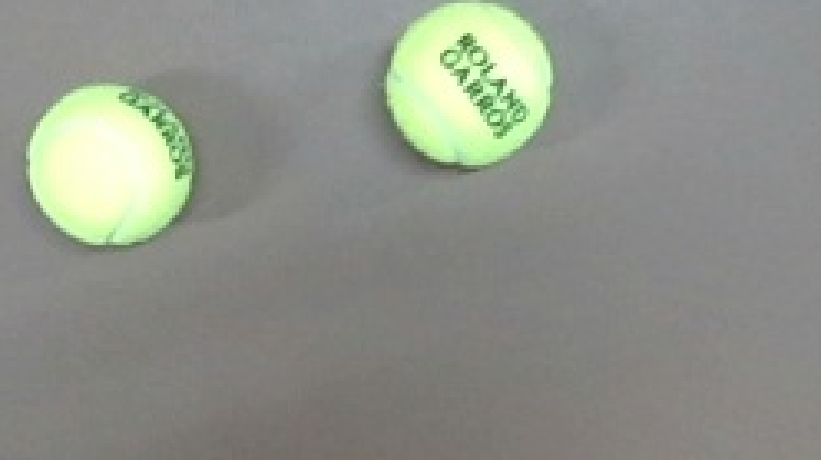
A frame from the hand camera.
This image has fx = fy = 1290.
With the gripper opened to 3.8 centimeters, will the tennis ball near x=468, y=87 fit between the fingers? Yes or no?
=> No.
